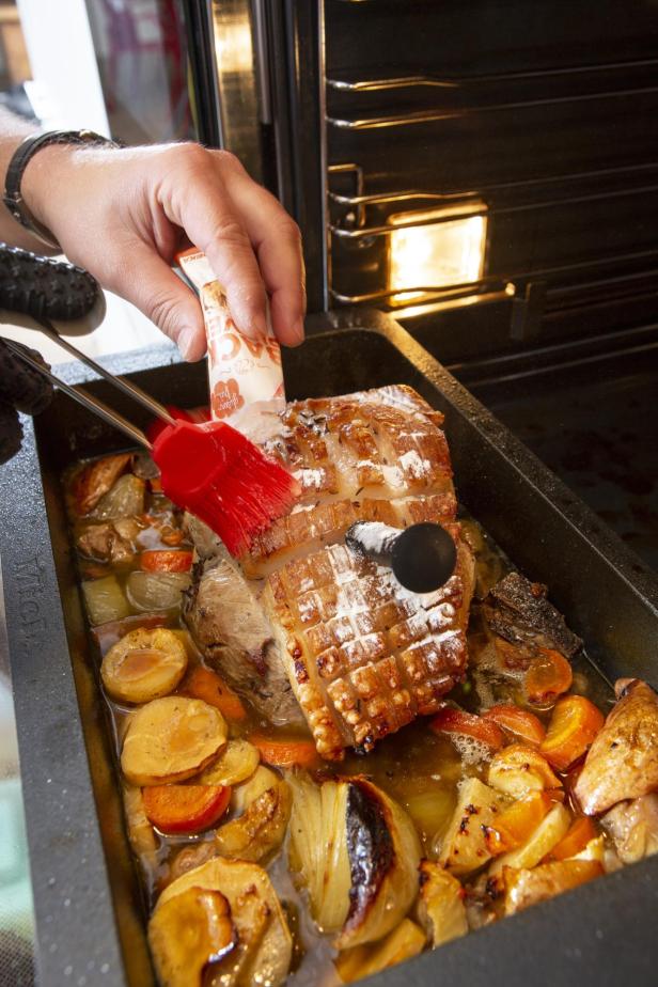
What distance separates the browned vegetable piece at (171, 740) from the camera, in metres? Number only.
0.577
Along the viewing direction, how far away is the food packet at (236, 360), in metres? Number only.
0.619
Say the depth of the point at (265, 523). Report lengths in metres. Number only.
0.601
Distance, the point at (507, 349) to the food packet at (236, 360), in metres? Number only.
0.417
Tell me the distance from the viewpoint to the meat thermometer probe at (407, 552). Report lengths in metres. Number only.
0.503
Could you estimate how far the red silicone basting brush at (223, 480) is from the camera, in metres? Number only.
0.601
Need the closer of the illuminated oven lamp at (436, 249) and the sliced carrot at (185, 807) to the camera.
sliced carrot
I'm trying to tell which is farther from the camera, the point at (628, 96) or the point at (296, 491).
point at (628, 96)
